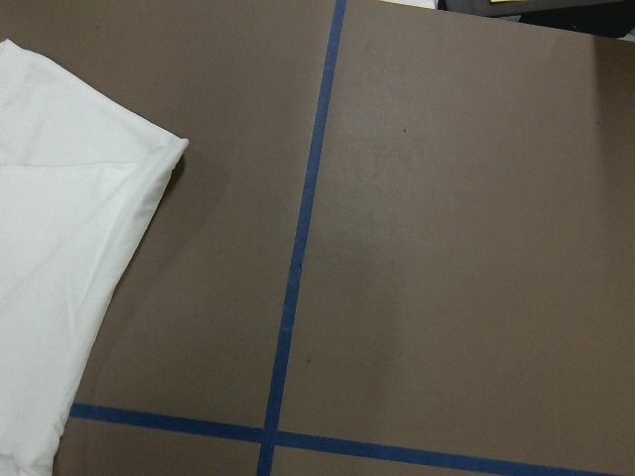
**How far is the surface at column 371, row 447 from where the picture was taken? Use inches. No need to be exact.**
It's 13 in away.

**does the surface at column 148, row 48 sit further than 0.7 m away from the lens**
No

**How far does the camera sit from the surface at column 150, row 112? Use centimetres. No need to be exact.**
The surface at column 150, row 112 sits about 40 cm away.

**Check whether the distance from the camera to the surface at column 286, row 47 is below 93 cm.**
Yes

